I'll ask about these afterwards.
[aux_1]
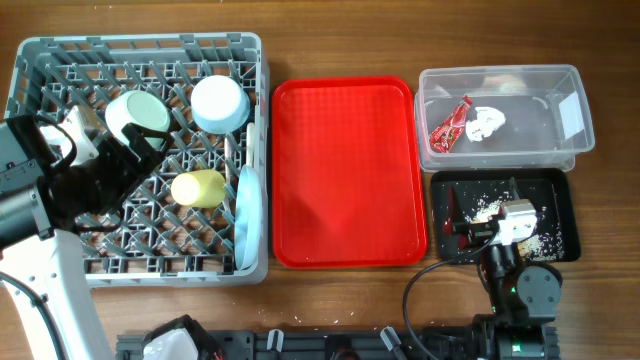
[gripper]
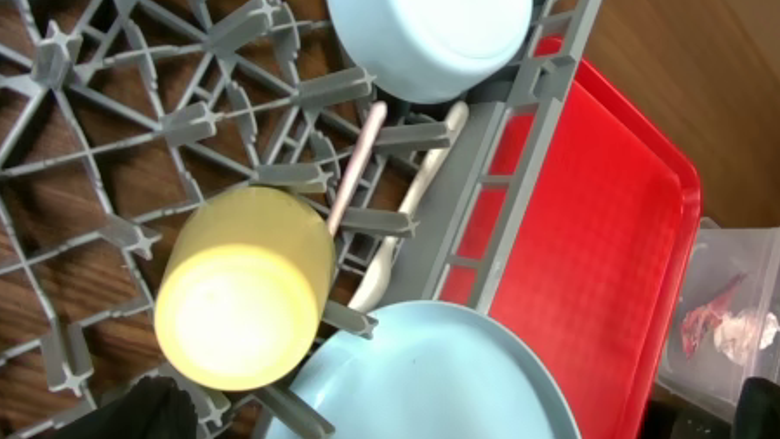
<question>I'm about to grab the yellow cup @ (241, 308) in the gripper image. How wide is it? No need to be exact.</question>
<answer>6 centimetres.</answer>
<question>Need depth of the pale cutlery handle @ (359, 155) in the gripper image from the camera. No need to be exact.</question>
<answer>32 centimetres.</answer>
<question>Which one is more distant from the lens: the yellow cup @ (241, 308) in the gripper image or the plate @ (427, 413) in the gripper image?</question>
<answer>The plate.</answer>
